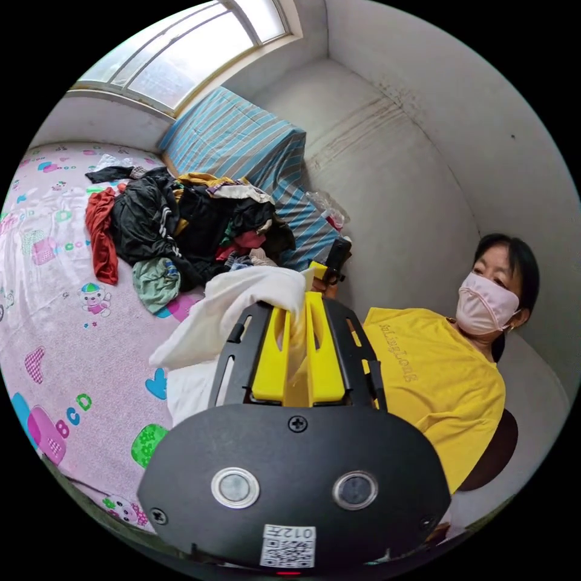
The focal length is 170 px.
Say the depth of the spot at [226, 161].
The camera is separated from the spot at [226, 161] by 1.26 m.
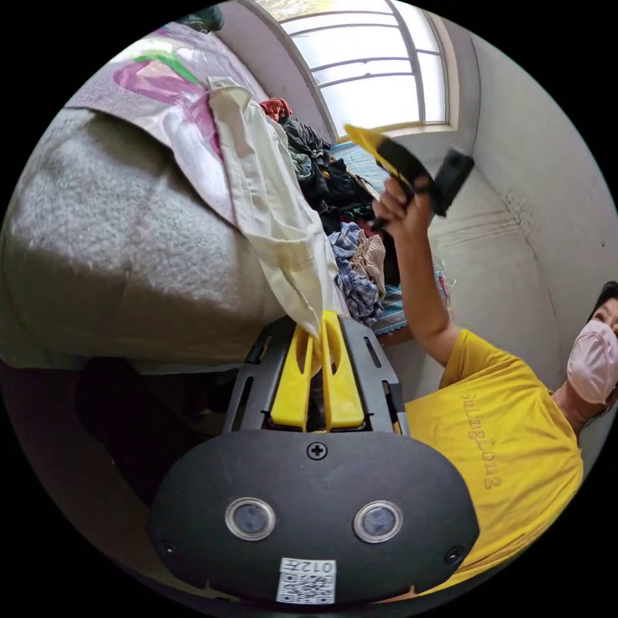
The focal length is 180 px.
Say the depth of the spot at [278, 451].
The camera is separated from the spot at [278, 451] by 0.05 m.
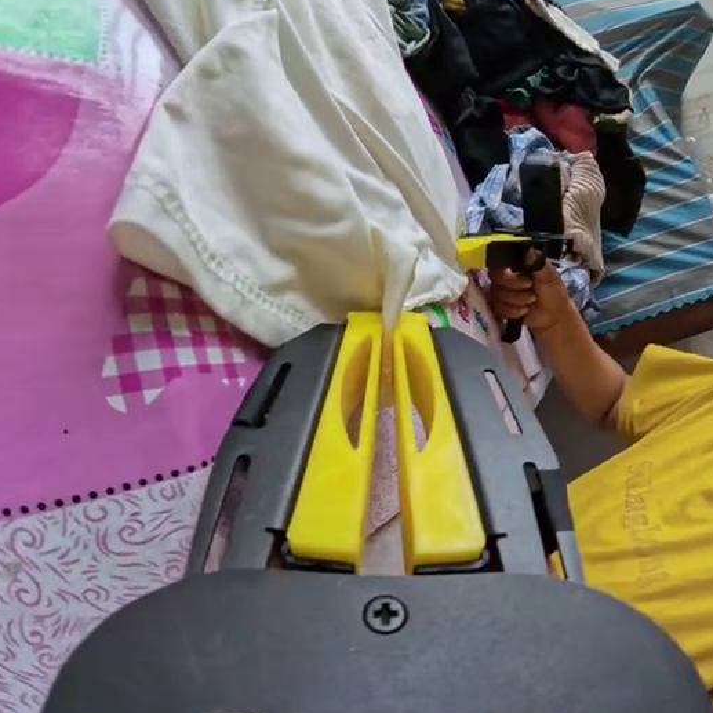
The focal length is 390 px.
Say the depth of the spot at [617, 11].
The camera is separated from the spot at [617, 11] by 0.97 m.
